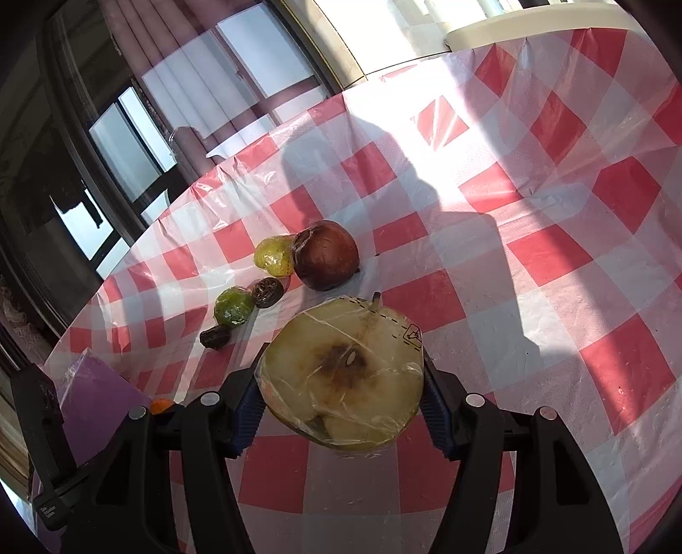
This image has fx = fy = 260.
Does the point at column 517, row 133 appear closer to the camera than the point at column 201, row 162 in this picture?
[a] No
[b] Yes

b

Compared with the point at column 197, row 154, is the point at column 332, row 408 farther from the camera?
[a] Yes
[b] No

b

The point at column 456, row 318 is how far from the camera?
[a] 27.1cm
[b] 16.2cm

b

What's the camera depth reading for the point at column 271, row 201?
[a] 19.2cm
[b] 33.6cm
[c] 11.0cm

b

At what distance from the camera does the point at column 251, row 116 appear?
[a] 52.4cm
[b] 107.5cm
[c] 75.0cm

a

